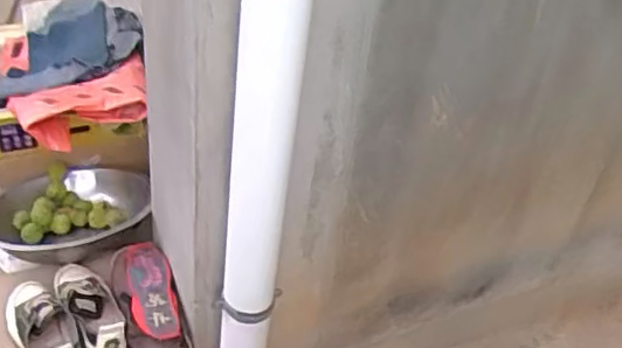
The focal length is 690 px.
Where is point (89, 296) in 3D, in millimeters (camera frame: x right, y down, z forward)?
(-373, 205, 1152)

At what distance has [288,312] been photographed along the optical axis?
115.9cm

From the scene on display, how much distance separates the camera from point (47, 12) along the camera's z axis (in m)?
1.549

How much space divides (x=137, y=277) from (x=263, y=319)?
29.7cm

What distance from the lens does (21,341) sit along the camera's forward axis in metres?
1.104

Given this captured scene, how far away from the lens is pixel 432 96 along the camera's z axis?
3.371ft

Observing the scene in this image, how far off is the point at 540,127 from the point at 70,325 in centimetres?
83.7

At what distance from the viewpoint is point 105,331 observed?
1072mm

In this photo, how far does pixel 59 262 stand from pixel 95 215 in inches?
5.90

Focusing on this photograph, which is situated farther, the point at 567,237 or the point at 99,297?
the point at 567,237

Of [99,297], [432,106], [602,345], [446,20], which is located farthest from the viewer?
[602,345]

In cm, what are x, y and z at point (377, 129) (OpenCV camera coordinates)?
(9.6, -6.5, 101.7)

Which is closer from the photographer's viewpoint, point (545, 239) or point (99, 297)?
point (99, 297)

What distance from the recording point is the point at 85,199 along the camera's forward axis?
139.9 centimetres

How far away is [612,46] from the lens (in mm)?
1107

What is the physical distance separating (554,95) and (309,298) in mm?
522

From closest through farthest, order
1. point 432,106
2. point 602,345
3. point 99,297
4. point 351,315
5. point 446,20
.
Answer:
point 446,20 → point 432,106 → point 99,297 → point 351,315 → point 602,345

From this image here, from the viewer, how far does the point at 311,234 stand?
1.064 m

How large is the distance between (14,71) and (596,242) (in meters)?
1.220

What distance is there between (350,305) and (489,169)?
0.347 meters

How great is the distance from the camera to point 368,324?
4.395 ft

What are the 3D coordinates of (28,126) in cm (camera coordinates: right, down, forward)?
(-50.9, -8.5, 123.6)

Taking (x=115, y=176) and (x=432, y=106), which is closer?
(x=432, y=106)
